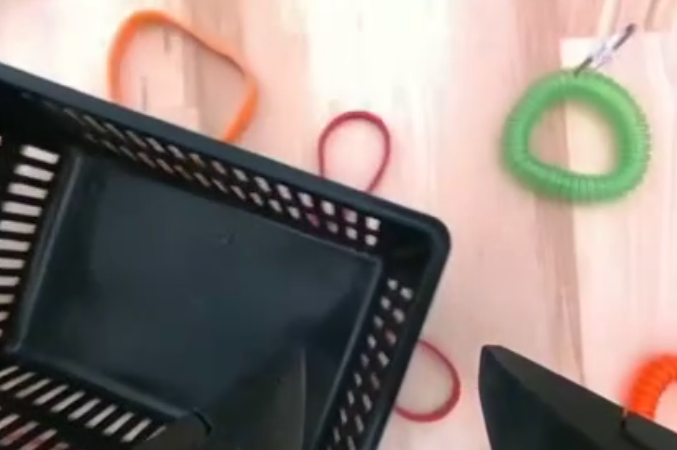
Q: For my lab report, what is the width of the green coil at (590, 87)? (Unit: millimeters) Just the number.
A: 52
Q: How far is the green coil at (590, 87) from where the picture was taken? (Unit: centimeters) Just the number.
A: 19.4
